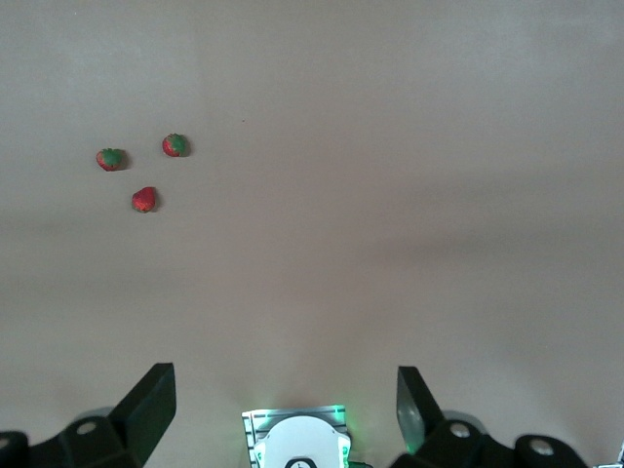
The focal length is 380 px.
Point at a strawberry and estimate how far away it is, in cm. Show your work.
Position in the image: (174, 145)
Edge pixels: (162, 145), (186, 145)
Apparent span = 186 - 162 = 24 px
Real span ≈ 3.3 cm
Depth = focal length × real span / apparent span = 380 × 3.3 / 24 = 52.2 cm
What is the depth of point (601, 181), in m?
0.588
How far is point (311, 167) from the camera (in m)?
0.567
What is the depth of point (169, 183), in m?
0.569
